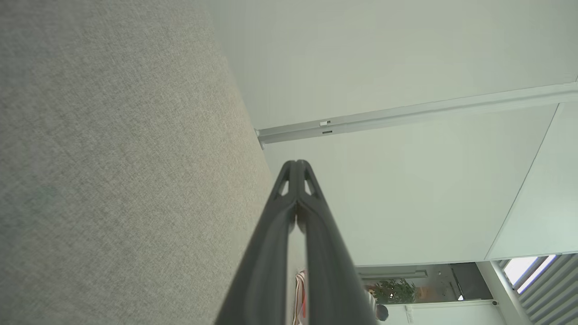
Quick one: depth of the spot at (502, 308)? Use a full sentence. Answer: The camera sees the spot at (502, 308) at a depth of 249.7 cm.
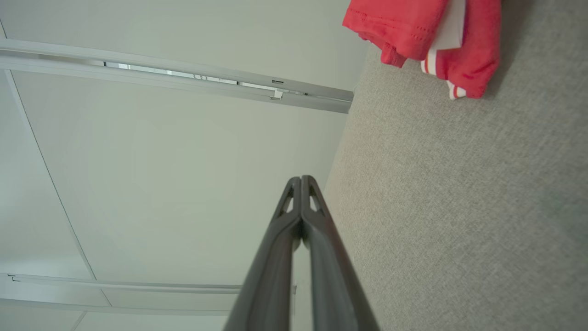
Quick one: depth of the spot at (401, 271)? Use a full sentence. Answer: The camera sees the spot at (401, 271) at a depth of 20.4 cm.
